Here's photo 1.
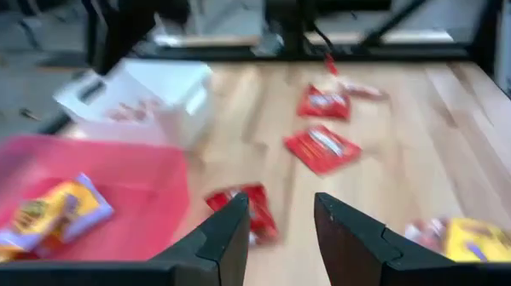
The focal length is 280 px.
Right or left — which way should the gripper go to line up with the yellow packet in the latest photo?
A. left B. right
B
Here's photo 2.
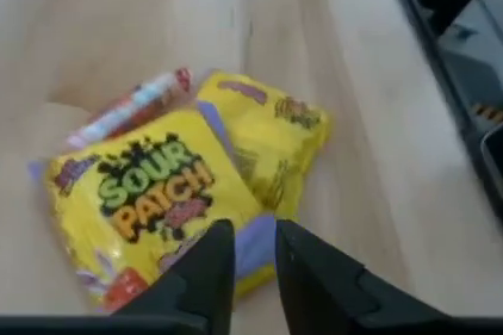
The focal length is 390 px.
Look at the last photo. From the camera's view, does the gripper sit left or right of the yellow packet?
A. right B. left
A
